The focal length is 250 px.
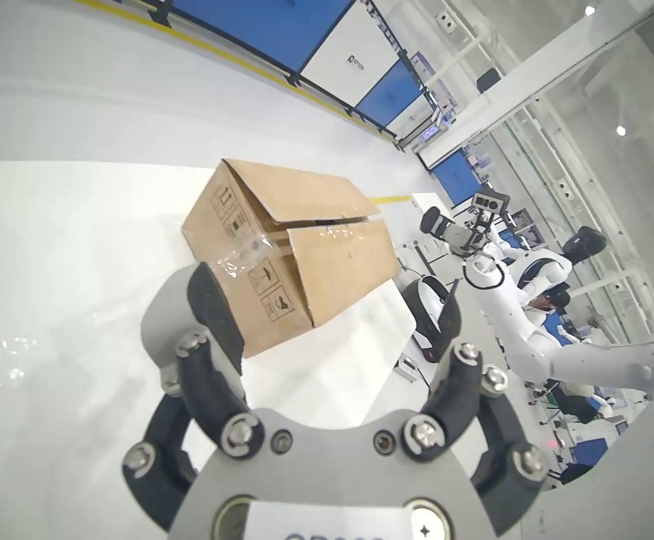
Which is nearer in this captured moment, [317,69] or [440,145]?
[317,69]

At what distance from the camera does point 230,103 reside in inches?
71.05

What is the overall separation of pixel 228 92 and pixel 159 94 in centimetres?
66.4

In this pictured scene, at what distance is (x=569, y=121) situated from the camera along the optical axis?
15.058 ft

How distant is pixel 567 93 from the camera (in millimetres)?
4443

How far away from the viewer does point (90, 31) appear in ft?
3.718

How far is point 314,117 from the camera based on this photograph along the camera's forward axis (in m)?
2.965

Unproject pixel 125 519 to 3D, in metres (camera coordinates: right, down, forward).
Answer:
(-0.203, 0.243, 0.210)

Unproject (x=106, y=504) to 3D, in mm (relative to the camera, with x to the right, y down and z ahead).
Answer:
(-218, 225, 206)

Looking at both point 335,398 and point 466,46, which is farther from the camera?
point 466,46

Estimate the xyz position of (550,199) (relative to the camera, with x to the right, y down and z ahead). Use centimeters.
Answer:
(489.0, -158.9, 527.0)

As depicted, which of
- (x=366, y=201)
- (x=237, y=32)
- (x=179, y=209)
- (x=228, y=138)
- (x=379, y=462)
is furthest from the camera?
(x=237, y=32)

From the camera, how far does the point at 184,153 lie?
1289 mm

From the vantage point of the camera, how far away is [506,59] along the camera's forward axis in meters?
4.290

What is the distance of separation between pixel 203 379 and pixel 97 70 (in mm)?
1840

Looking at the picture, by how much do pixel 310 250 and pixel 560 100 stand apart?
7.215 metres

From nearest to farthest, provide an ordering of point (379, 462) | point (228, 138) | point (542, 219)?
point (379, 462), point (228, 138), point (542, 219)

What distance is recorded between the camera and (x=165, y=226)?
14.77 inches

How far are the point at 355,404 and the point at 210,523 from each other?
0.500 meters

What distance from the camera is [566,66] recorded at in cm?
356.6

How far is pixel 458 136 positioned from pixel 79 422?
6495mm

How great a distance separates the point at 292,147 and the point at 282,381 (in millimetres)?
2280

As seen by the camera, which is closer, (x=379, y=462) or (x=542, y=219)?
(x=379, y=462)
